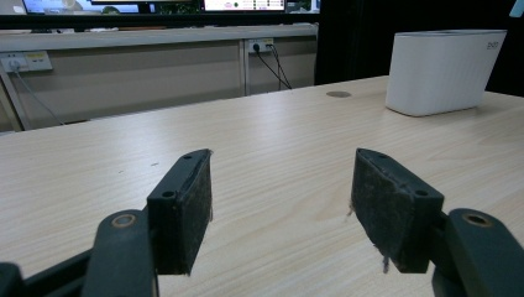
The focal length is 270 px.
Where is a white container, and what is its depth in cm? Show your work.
Position in the image: (440, 69)
Edge pixels: (389, 73), (491, 73)
Apparent size = 491 − 389 = 102 px
Actual size ≈ 14.8 cm
Distance = focal length × actual size / apparent size = 270 × 14.8 / 102 = 39.2 cm
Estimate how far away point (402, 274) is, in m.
0.154
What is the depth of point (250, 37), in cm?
159.1
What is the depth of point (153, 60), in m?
1.414
